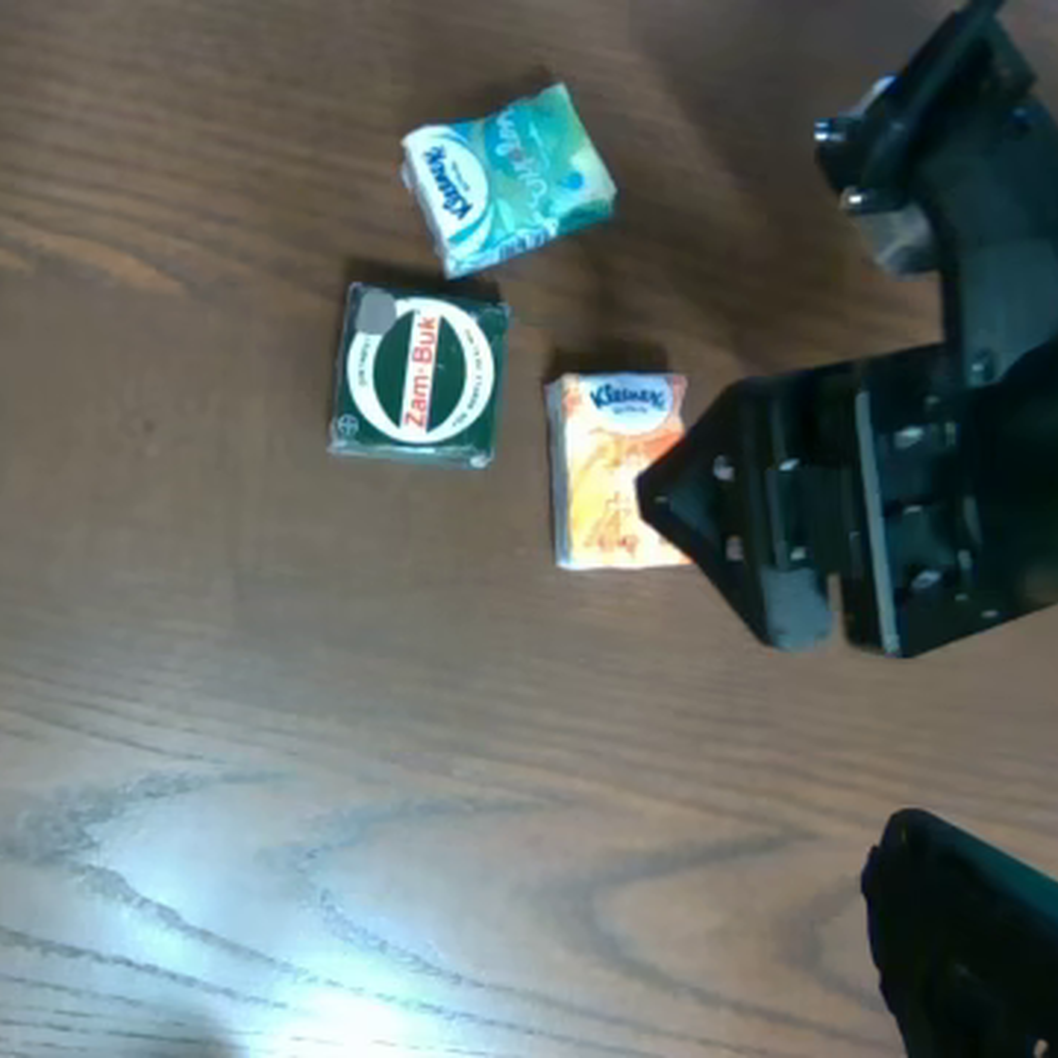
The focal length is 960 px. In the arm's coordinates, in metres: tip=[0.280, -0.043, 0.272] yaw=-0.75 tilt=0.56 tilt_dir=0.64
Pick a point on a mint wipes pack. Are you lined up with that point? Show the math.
Mint wipes pack: at (504, 174)
Going straight down, the gripper lands at: (313, 684)
Error right in the image: about 0.066 m
Error up in the image: about 0.193 m
Image right, in the arm's axes = (cos(yaw), sin(yaw)) = (cos(-0.75), sin(-0.75)) = (0.732, -0.682)
Image up, in the arm's axes = (-sin(yaw), cos(yaw)) = (0.682, 0.732)
Move = error right * image right + error up * image up = 0.066 * (0.732, -0.682) + 0.193 * (0.682, 0.732) = (0.180, 0.096) m
Target = tip + move = (0.280, -0.043) + (0.180, 0.096) = (0.460, 0.053) m
Distance to move = sqrt(0.180^2 + 0.096^2) = 0.204 m
Lined up (within 0.02 m)? 0.204 >= 0.02, so no
